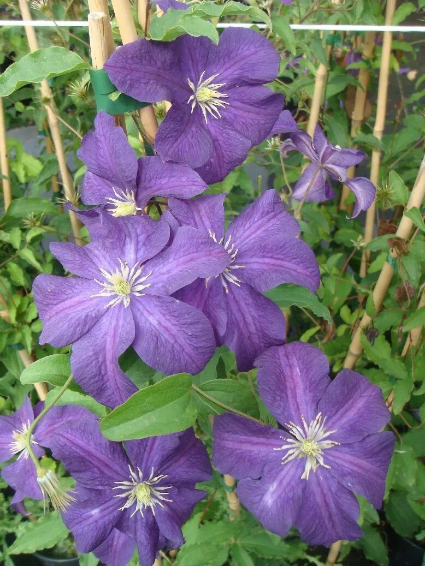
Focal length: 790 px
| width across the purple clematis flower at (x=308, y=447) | 0.11 m |
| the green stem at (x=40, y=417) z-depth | 0.43 m |
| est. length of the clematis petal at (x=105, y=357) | 0.05 m |
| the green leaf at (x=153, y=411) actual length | 0.05 m |
